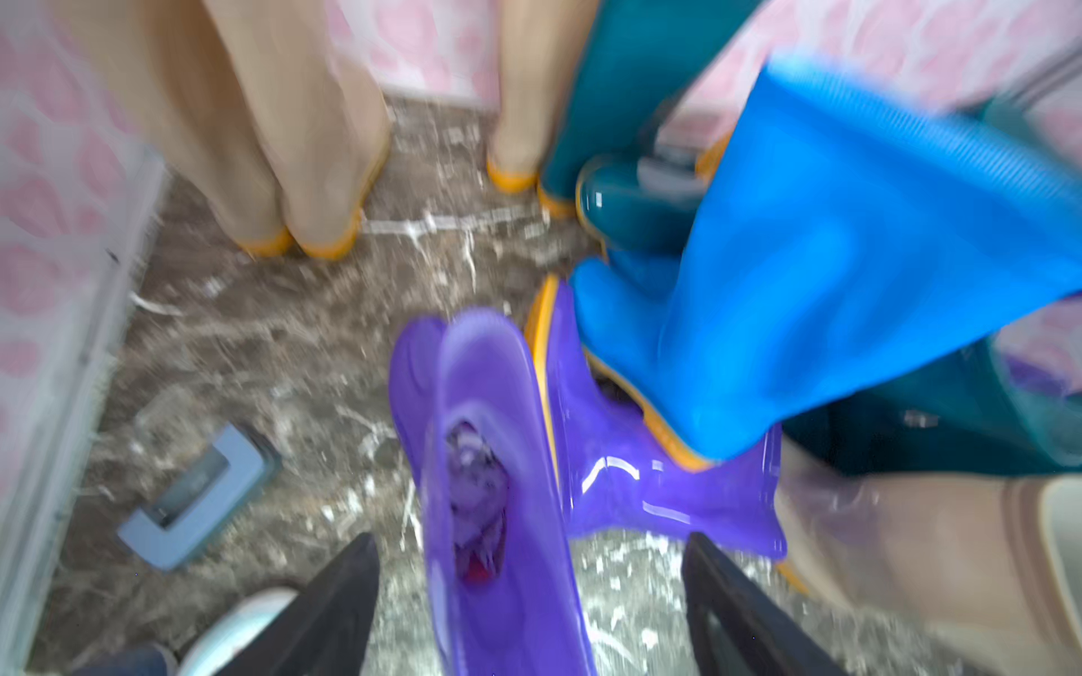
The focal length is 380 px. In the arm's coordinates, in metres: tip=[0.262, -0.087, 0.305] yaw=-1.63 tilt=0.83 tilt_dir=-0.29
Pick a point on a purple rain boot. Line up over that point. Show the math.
Purple rain boot: pixel (625, 487)
Where the gripper would land: (451, 495)
Gap right in the picture: about 0.151 m
Gap up in the picture: about 0.008 m
Picture right, in the arm's axes = (cos(yaw), sin(yaw)) = (cos(-1.63), sin(-1.63)) = (-0.059, -0.998)
Picture up, in the arm's axes = (-sin(yaw), cos(yaw)) = (0.998, -0.059)
Move = gap right * picture right + gap up * picture up = 0.151 * (-0.059, -0.998) + 0.008 * (0.998, -0.059) = (-0.001, -0.151) m
Goal = tip + move = (0.262, -0.087) + (-0.001, -0.151) = (0.261, -0.238) m
Length of the move = sqrt((-0.001)^2 + (-0.151)^2) = 0.151 m
Lined up already (within 0.02 m)? 0.151 >= 0.02, so no
